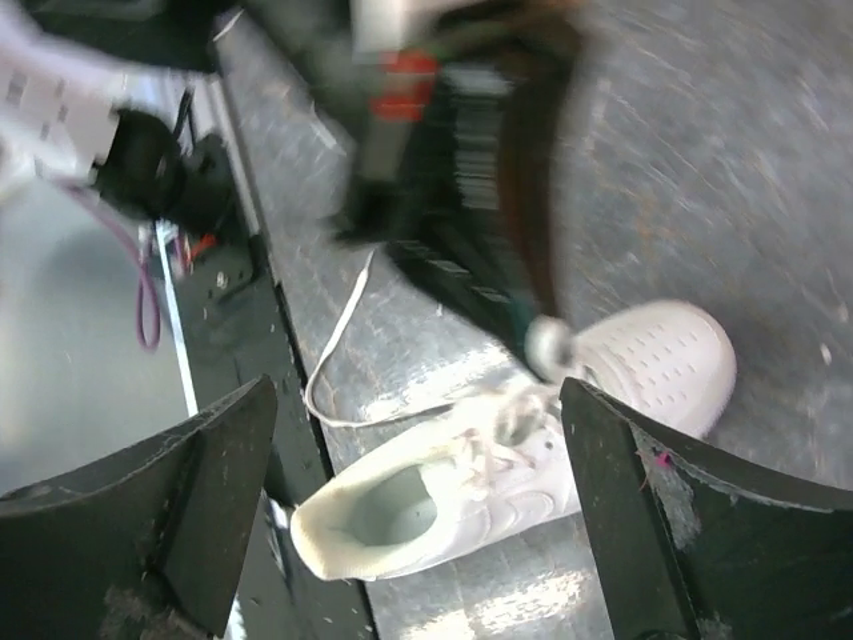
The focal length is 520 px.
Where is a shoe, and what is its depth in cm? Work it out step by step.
Pixel: (477, 474)
Edges: (309, 567), (715, 322)
Span in pixels = sqrt((715 - 309)^2 + (567 - 322)^2) = 474 px
Real span: about 27.0 cm
Depth = focal length * real span / span in pixels = 520 * 27.0 / 474 = 29.6 cm
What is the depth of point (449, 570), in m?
0.37
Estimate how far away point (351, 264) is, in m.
0.47
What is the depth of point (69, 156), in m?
0.38
